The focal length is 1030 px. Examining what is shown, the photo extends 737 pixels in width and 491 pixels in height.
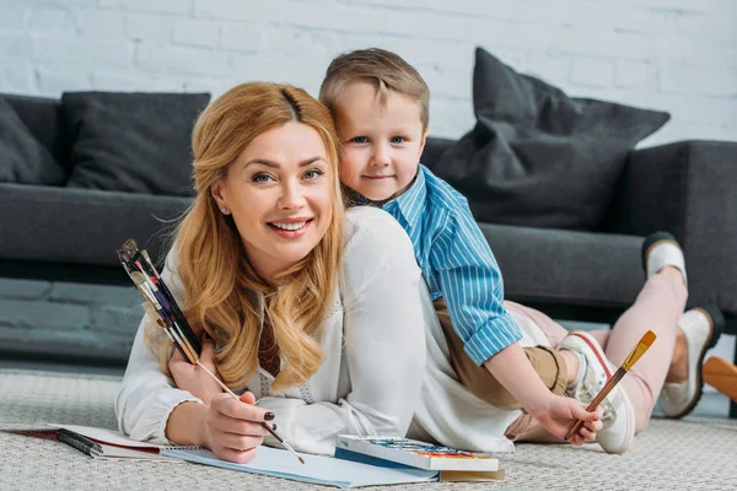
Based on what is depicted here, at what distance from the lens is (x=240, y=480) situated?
3.65 ft

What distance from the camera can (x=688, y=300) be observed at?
2.41 meters

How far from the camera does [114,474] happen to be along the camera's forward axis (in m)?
1.10

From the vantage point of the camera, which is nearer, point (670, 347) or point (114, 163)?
point (670, 347)

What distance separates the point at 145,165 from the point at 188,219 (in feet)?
4.77

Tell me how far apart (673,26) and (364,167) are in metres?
2.25

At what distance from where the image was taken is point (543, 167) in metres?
2.78

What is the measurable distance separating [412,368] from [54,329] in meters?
2.07

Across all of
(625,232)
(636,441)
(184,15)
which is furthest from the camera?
(184,15)

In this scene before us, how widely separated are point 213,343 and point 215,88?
2015 millimetres

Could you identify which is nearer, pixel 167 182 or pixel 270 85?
pixel 270 85

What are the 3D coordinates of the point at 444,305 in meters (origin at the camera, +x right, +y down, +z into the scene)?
(0.12, 0.09, 1.58)

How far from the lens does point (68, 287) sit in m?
3.17

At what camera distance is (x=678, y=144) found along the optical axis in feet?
8.19

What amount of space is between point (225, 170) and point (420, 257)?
0.33m

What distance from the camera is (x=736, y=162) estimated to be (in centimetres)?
243

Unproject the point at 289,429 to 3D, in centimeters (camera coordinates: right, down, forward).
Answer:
(-10, 23, 130)

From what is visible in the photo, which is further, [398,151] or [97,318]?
[97,318]

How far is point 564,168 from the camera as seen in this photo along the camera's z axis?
2.78m

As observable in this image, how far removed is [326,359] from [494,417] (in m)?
0.33

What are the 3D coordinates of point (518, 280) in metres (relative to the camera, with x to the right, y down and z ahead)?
(0.35, 0.08, 2.41)

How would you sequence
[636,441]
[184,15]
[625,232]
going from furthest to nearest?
1. [184,15]
2. [625,232]
3. [636,441]

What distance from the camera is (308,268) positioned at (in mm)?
1374
